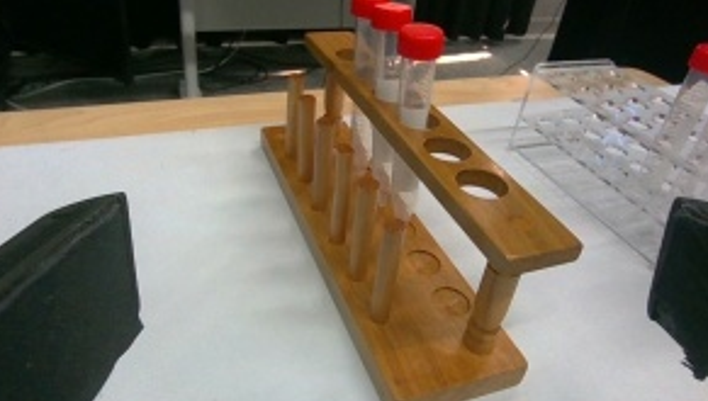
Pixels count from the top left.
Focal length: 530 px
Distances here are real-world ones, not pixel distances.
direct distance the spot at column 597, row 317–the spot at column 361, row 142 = 17 cm
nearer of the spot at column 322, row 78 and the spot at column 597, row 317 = the spot at column 597, row 317
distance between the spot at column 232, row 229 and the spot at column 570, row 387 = 20 cm
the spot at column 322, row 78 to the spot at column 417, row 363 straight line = 189 cm
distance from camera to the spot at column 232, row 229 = 32 cm
